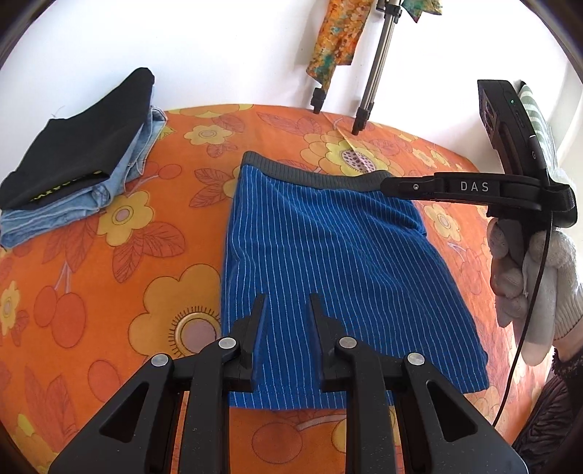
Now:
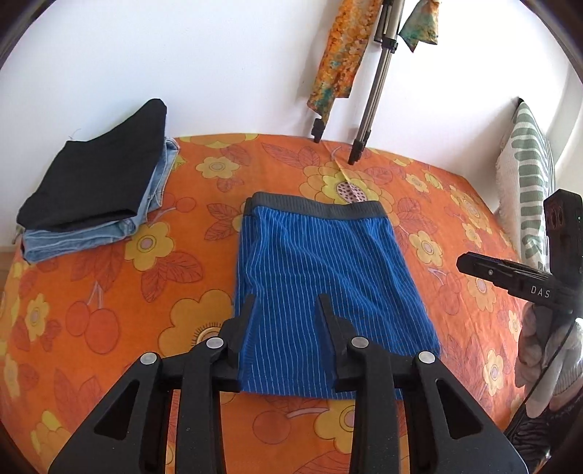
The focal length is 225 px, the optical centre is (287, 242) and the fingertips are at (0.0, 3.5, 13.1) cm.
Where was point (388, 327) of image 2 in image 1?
[415, 304]
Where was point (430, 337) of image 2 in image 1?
[462, 317]
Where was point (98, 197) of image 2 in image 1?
[73, 164]
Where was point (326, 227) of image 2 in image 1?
[332, 193]
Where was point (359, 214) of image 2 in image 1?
[369, 183]
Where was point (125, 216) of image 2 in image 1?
[98, 180]
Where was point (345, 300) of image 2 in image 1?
[361, 274]
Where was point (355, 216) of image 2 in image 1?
[364, 184]
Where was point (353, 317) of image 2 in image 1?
[372, 293]
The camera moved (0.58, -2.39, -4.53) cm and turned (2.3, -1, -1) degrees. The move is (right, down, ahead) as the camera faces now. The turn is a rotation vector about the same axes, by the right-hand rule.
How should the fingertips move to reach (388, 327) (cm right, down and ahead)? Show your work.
Same point in image 1: (415, 304)
Lens distortion: too large to triangulate
Depth by eye ≈ 19.4 cm
Right of the camera ≈ 9.9 cm
Down from the camera ≈ 8.4 cm
From the fingertips = (right, down, depth) − fingertips = (9.9, 8.4, 19.4) − (0.0, 3.5, 13.1) = (9.9, 4.9, 6.3) cm
Is that point where the fingertips would close? no
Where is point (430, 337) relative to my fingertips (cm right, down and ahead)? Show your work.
Same point in image 1: (462, 317)
Lens distortion: too large to triangulate
Depth by eye ≈ 18.4 cm
Right of the camera ≈ 15.0 cm
Down from the camera ≈ 10.0 cm
From the fingertips = (right, down, depth) − fingertips = (15.0, 10.0, 18.4) − (0.0, 3.5, 13.1) = (15.0, 6.5, 5.3) cm
Is that point where the fingertips would close? no
